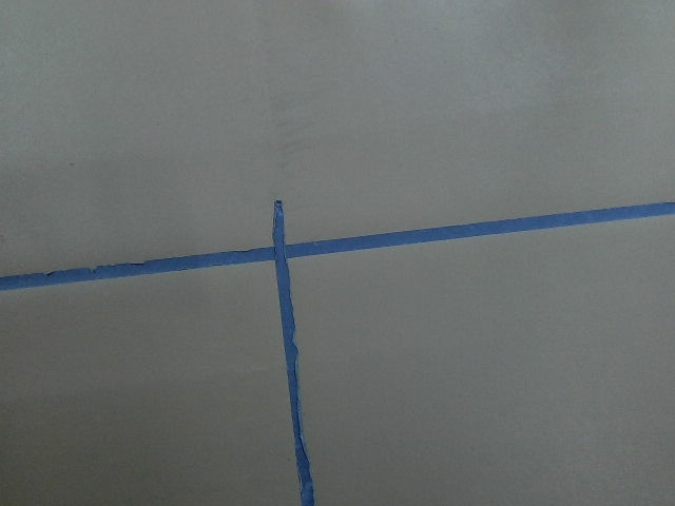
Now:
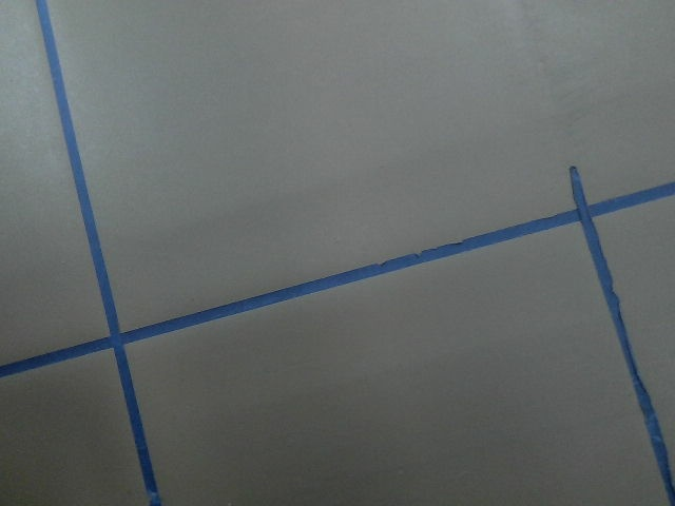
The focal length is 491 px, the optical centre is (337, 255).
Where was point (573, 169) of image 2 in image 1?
[278, 203]
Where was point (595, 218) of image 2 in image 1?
[290, 260]
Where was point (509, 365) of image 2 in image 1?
[167, 408]
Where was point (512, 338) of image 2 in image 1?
[175, 379]
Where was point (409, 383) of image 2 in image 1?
[50, 414]
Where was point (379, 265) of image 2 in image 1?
[44, 274]
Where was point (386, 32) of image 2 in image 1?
[109, 17]
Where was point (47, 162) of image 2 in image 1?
out of view
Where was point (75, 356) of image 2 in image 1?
out of view
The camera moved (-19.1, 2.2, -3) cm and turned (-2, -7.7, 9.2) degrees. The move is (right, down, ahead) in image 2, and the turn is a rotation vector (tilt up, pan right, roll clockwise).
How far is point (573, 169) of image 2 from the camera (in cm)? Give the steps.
Same point in image 1: (278, 203)
Lens distortion: small
Without the rotation = (278, 203) rotated by (2, 7.7, -9.2) degrees = (335, 191)
Shift in x = 335 - 573 = -238 px
Pixels from centre = 335 - 337 = -2 px
Depth = (focal length * move right - pixels from centre * move ahead) / shift = (491 * (-19.1) - (-2) * (-3)) / (-238) = (-9378.1 - 6) / (-238) = -9384.1 / (-238) = 39.4 cm
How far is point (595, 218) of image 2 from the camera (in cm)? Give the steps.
Same point in image 1: (290, 260)
Lens distortion: small
Without the rotation = (290, 260) rotated by (2, 7.7, -9.2) degrees = (356, 245)
Shift in x = 356 - 595 = -239 px
Pixels from centre = 356 - 337 = 19 px
Depth = (focal length * move right - pixels from centre * move ahead) / shift = (491 * (-19.1) - 19 * (-3)) / (-239) = (-9378.1 - (-57)) / (-239) = -9321.1 / (-239) = 39.0 cm
